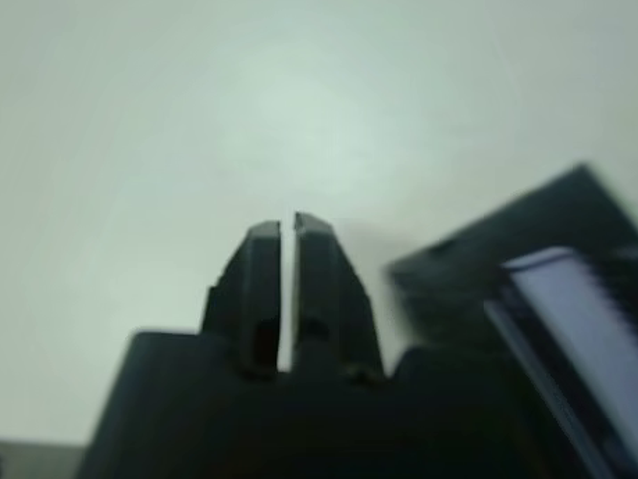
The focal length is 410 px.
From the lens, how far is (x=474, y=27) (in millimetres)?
139

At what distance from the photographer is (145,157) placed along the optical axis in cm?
14.4

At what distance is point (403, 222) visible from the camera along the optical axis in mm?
129

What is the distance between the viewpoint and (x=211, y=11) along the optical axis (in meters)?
0.152

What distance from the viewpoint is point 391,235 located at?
5.05 inches

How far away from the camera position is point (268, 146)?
0.139 m

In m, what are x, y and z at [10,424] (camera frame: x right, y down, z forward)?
(-0.108, 0.065, 0.131)

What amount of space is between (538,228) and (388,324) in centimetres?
4.7

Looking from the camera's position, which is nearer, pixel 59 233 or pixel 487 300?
pixel 487 300

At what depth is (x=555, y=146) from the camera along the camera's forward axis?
128 millimetres

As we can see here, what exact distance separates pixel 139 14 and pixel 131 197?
0.237 ft

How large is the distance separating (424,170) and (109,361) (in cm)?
12.0

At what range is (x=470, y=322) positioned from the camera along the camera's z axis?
0.094m

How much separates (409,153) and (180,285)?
0.280 ft

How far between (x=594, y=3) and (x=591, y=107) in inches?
1.38

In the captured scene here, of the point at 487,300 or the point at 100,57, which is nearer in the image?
the point at 487,300

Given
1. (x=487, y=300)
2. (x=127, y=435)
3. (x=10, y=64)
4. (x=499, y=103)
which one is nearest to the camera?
(x=127, y=435)

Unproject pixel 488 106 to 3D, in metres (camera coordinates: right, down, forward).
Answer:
(0.051, -0.040, 0.133)

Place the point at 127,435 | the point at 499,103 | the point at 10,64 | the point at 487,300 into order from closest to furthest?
the point at 127,435 → the point at 487,300 → the point at 499,103 → the point at 10,64

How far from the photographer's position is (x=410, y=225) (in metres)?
0.128

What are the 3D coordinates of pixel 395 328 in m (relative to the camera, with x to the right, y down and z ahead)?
(0.022, 0.026, 0.121)

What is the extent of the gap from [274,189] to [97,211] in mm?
65

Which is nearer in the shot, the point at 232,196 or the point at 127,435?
the point at 127,435
